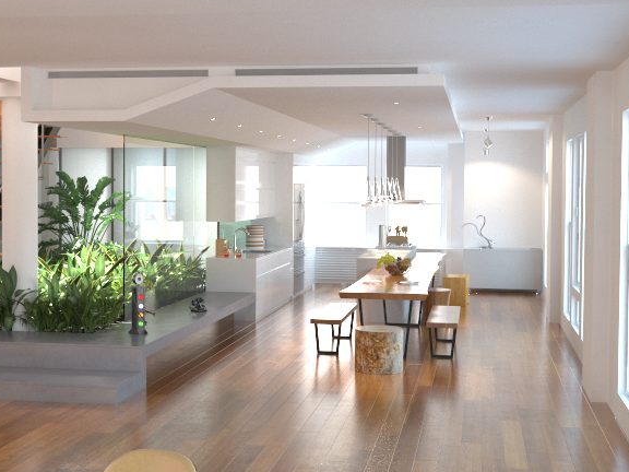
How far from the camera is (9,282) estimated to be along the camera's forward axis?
29.8ft

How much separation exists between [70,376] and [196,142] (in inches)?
164

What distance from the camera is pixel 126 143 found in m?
9.80

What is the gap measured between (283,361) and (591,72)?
13.4 feet

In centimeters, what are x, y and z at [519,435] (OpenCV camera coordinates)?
(145, 141, 689)

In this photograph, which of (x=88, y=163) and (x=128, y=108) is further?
(x=88, y=163)

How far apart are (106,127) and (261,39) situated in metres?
2.78

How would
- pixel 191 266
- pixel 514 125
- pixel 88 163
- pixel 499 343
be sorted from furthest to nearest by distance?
1. pixel 514 125
2. pixel 88 163
3. pixel 191 266
4. pixel 499 343

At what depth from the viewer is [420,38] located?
6183 millimetres

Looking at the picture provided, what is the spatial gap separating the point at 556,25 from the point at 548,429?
3.01m

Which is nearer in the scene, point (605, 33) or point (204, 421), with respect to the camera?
point (605, 33)

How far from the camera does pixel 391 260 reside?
1148 centimetres

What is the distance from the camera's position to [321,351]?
1021 cm

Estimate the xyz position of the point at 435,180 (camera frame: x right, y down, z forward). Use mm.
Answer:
(2165, -991, 17337)

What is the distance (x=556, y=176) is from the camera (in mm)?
12520

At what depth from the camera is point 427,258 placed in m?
14.3

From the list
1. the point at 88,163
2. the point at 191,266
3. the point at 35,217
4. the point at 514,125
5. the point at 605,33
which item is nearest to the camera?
the point at 605,33

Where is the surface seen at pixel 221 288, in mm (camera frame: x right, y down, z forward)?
(-1219, 691, 12681)

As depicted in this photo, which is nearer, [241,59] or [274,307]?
[241,59]

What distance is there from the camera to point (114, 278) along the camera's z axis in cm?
1024

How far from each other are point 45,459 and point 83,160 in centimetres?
795

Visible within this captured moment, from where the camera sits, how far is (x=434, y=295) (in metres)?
12.2

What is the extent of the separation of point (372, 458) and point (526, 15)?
2.94m
